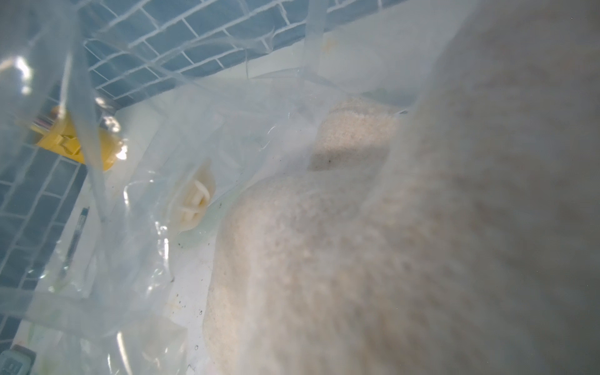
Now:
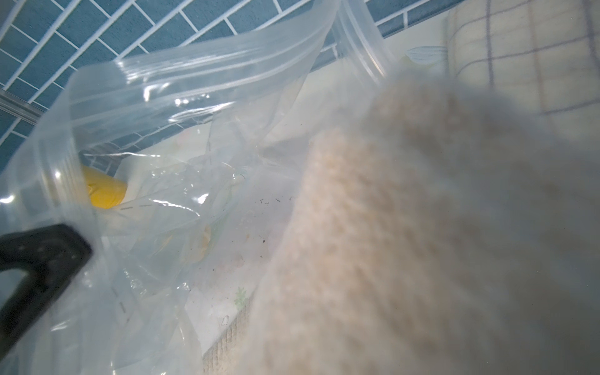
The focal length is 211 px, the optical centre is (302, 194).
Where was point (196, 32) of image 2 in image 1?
out of view
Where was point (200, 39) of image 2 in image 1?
out of view
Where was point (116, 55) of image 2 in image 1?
out of view
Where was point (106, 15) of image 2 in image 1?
out of view
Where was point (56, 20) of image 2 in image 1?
out of view
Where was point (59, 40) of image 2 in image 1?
out of view
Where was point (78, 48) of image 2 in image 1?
out of view
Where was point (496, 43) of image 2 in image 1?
out of view
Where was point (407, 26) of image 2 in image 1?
out of view
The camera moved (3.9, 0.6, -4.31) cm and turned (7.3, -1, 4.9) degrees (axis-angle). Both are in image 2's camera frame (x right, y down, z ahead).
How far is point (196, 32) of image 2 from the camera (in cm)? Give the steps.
Match in image 1: out of view, so can't triangulate
Depth by eye ≈ 38.7 cm
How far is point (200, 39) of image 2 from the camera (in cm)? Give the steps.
Match in image 1: out of view, so can't triangulate
Depth by eye ≈ 39.7 cm
